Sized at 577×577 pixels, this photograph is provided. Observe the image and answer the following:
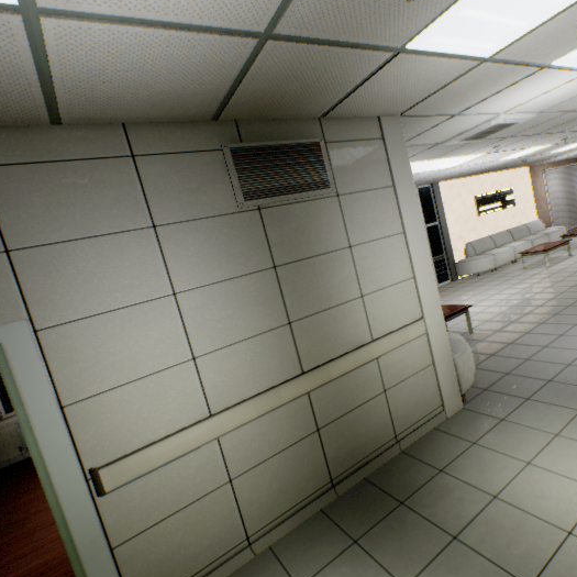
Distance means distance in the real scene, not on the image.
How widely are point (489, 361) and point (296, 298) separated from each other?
3512mm

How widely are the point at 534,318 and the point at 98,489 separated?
6.79 meters

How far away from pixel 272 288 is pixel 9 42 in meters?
1.98

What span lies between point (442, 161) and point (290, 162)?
5485 millimetres

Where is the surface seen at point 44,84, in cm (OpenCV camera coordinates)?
(-122, -103, 187)

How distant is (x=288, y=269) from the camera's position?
2985 millimetres

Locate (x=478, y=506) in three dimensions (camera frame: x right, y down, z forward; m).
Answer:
(1.44, 1.64, 2.54)

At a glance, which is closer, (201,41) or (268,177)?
(201,41)

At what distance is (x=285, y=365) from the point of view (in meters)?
2.93

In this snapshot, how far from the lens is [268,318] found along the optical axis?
9.47 feet

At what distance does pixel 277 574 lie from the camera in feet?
8.22

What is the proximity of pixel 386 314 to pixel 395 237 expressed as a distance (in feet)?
2.63

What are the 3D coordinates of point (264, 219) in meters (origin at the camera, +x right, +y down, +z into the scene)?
(-0.19, -0.57, 2.90)

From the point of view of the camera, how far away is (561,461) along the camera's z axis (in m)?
2.71

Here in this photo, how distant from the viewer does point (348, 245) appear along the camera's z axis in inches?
129

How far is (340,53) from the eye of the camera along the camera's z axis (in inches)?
85.2

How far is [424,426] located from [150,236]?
3.21 metres

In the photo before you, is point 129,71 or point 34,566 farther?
point 34,566

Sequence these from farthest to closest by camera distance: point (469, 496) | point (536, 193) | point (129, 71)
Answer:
point (536, 193) → point (469, 496) → point (129, 71)

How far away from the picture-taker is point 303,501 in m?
2.96

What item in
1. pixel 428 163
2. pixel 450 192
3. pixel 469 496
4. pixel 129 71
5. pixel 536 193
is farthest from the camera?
pixel 536 193

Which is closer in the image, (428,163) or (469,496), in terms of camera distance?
(469,496)

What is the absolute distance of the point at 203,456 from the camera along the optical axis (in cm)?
261
